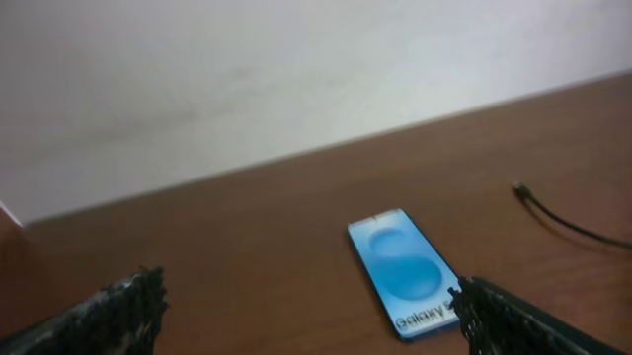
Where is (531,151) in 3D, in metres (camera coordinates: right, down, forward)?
(0.310, -0.039, 0.459)

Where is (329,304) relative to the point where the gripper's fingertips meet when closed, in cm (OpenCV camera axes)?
(1.3, 9.0, 21.8)

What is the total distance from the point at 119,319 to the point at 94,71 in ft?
1.936

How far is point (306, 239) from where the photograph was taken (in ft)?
1.325

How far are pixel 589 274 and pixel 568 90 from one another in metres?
0.477

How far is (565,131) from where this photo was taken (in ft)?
1.592

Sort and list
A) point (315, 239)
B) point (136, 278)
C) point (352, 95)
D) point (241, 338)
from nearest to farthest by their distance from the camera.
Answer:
point (136, 278)
point (241, 338)
point (315, 239)
point (352, 95)

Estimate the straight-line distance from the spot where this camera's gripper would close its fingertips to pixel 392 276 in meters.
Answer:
0.245

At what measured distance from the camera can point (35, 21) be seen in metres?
0.482

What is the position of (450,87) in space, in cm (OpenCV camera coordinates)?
(25.3, -17.2, 60.4)

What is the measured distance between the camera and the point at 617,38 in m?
0.591

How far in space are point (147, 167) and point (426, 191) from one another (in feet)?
1.667

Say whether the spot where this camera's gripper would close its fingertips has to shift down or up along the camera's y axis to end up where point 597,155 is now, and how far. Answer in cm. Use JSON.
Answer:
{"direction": "up", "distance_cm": 6.4}

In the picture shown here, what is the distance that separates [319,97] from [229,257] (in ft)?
1.078

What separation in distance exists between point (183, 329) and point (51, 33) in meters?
0.497

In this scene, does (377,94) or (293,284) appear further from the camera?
(377,94)

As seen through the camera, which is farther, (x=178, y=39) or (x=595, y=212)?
(x=178, y=39)

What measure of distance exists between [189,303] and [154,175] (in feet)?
1.157

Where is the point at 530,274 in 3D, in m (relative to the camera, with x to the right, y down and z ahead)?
(0.196, 0.089, 0.291)

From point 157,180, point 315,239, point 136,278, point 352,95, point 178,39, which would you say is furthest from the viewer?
point 157,180

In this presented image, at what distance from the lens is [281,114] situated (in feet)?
1.950

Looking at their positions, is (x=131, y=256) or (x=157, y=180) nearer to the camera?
(x=131, y=256)

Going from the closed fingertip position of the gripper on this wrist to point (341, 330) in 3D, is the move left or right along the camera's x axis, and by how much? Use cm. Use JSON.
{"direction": "right", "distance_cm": 2.3}

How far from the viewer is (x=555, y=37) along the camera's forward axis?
577 millimetres

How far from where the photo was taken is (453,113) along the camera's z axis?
24.76 inches

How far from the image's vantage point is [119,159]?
0.600 m

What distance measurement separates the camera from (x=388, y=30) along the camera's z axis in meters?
0.542
